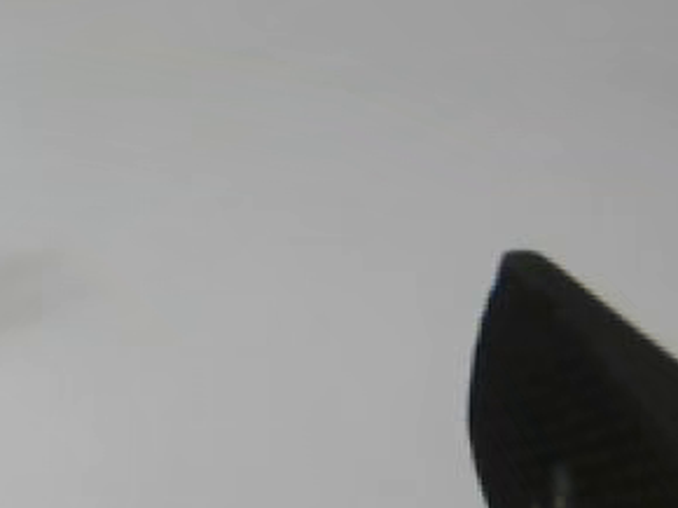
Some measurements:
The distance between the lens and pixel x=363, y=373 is 36.4 cm.
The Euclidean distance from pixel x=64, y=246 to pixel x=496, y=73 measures 17.1 cm.
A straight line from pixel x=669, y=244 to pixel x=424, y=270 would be 8.1 cm long.
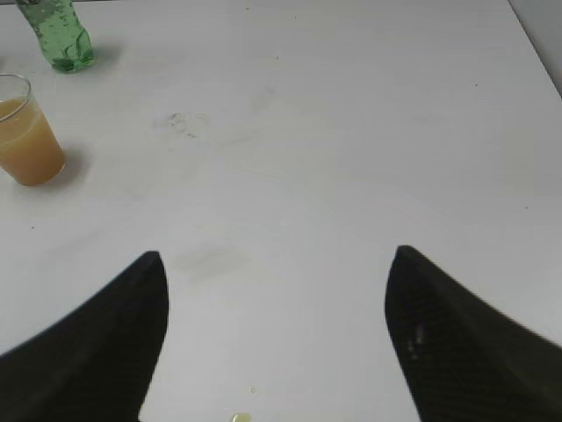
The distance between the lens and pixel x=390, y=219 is 39.5 cm.
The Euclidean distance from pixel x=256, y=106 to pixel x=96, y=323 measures 43.4 cm.
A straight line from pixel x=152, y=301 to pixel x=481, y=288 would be 31.6 cm long.
